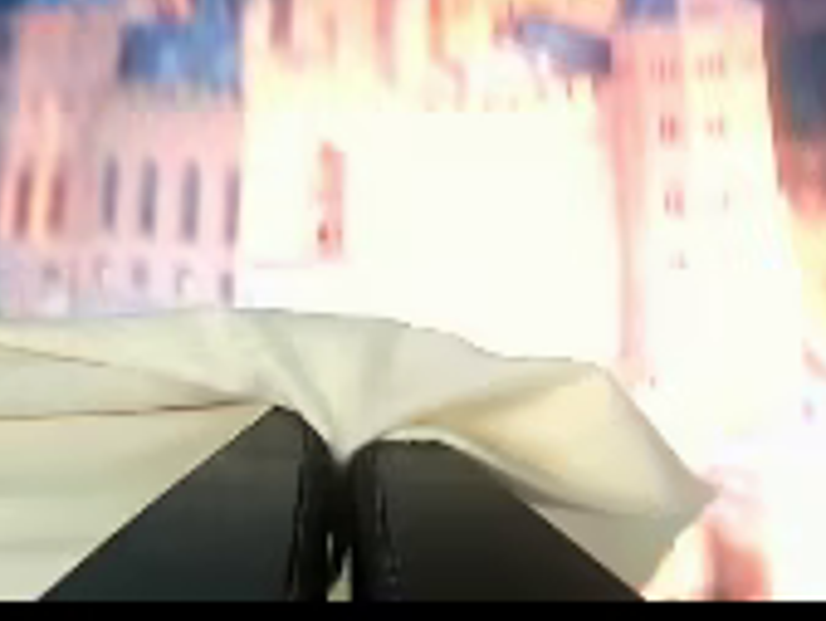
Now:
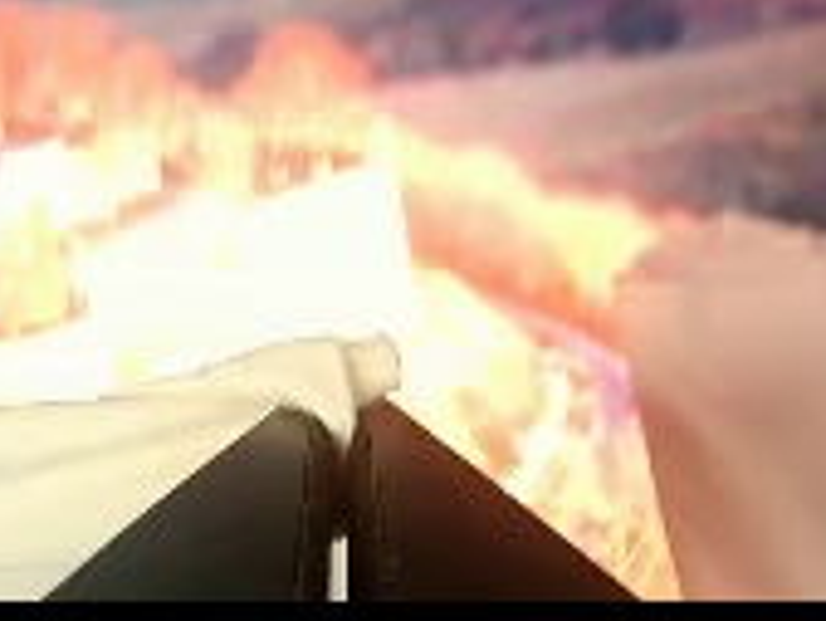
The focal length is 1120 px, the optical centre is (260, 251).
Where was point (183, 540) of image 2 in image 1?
on the gripper
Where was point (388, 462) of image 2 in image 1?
on the gripper
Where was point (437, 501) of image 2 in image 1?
on the gripper
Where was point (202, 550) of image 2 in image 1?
on the gripper
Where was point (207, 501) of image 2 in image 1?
on the gripper
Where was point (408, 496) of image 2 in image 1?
on the gripper
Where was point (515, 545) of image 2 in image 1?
on the gripper
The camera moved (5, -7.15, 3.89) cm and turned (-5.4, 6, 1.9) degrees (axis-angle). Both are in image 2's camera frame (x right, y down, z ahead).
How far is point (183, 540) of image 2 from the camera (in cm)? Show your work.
Same point in image 1: it moves with the camera, so can't triangulate
Depth: about 11.3 cm
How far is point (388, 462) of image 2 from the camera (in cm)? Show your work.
Same point in image 1: it moves with the camera, so can't triangulate
Depth: about 13.8 cm
